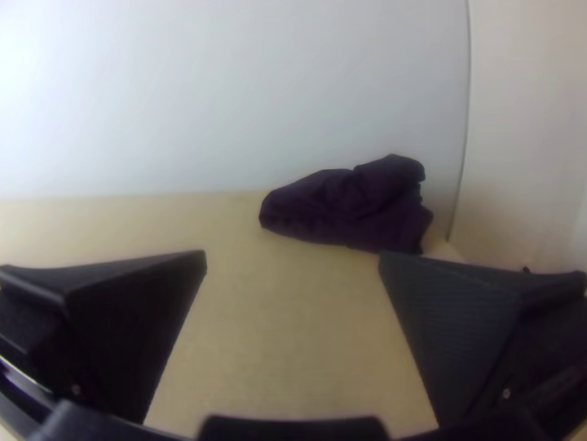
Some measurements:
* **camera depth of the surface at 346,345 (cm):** 23
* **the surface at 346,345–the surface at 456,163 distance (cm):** 69
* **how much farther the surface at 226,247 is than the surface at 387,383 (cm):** 19
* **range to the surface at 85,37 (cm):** 45
